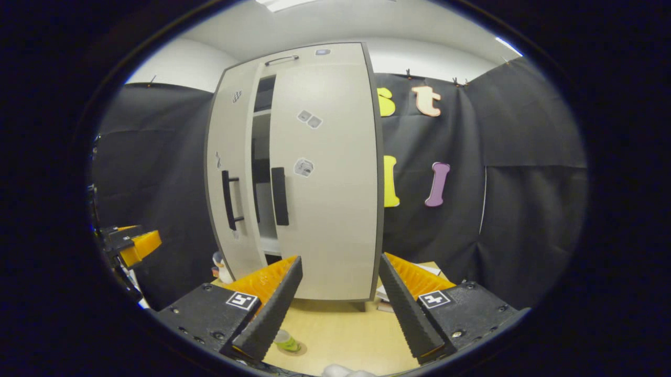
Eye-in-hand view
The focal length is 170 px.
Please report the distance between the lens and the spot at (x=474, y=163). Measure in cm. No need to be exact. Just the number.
76
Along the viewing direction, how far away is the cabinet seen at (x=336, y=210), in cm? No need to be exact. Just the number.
36
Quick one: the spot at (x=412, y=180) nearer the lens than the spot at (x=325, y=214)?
no
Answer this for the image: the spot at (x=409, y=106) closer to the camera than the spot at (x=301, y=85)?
no
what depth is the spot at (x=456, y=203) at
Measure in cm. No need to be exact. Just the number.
84
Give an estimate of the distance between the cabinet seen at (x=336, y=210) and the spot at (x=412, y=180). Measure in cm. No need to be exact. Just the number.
67
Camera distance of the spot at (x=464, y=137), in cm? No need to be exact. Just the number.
75
